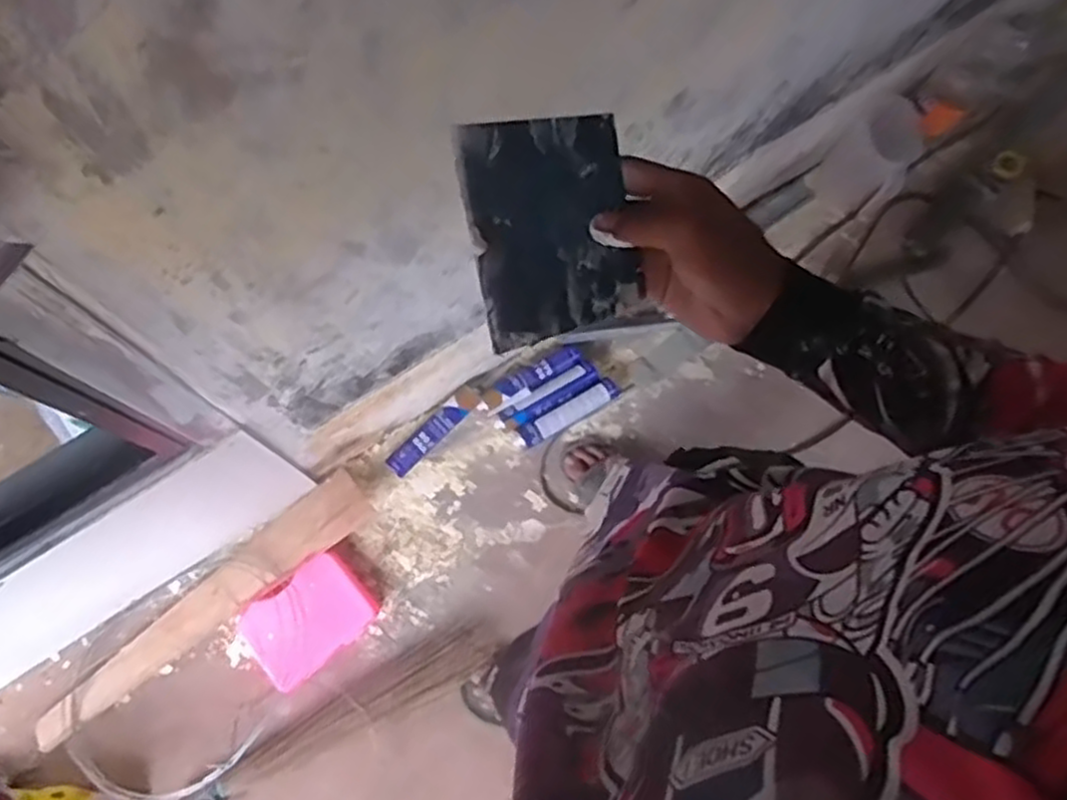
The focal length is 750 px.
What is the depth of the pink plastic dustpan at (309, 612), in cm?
132.0
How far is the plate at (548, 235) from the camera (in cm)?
48.1
